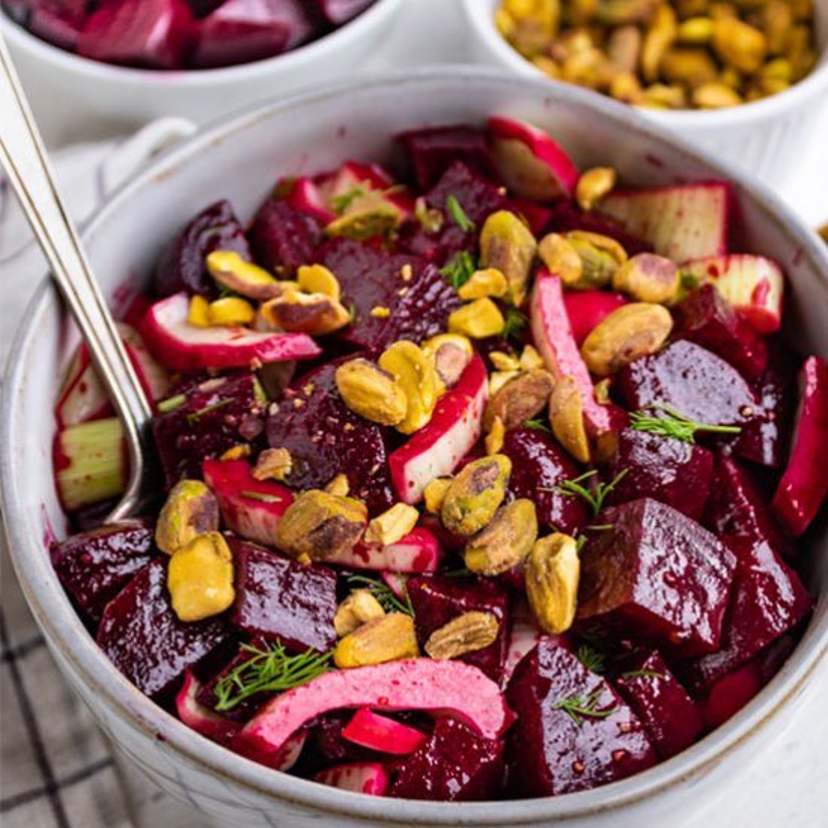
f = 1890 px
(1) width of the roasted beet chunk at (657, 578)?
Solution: 2.5 centimetres.
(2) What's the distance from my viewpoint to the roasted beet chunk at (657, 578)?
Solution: 35.1 centimetres.
